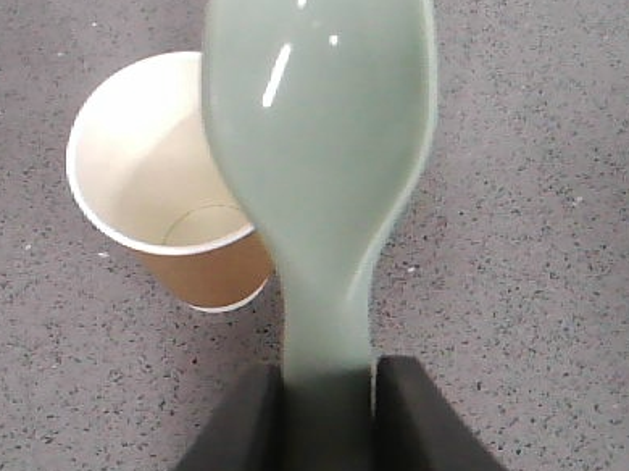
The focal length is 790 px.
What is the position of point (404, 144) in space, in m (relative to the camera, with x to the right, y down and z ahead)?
(0.015, -0.015, 0.135)

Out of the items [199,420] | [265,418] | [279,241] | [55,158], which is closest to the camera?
[265,418]

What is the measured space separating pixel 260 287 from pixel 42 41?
0.678ft

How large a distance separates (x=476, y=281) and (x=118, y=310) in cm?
18.6

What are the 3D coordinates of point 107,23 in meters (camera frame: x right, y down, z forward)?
(-0.125, -0.128, 0.480)

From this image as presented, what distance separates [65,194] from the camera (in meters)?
0.435

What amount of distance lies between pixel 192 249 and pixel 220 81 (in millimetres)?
156

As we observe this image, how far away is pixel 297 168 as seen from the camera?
131 mm

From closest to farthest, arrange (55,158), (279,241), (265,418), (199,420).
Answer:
(265,418) → (279,241) → (199,420) → (55,158)

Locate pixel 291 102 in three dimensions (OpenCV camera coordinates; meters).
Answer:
(-0.004, -0.023, 0.136)

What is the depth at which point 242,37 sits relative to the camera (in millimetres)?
140

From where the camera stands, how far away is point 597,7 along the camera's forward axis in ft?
1.608

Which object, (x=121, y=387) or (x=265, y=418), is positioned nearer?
(x=265, y=418)

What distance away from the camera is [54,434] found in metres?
0.387

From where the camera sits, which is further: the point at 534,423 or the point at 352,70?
the point at 534,423

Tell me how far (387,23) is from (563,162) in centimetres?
33.0

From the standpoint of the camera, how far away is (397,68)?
14.1cm

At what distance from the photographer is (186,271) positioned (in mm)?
314

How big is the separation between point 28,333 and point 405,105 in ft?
1.050

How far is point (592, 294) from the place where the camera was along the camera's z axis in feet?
1.370

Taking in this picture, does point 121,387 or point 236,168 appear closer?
point 236,168

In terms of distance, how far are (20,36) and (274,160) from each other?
15.60 inches

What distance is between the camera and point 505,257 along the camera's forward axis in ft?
1.396
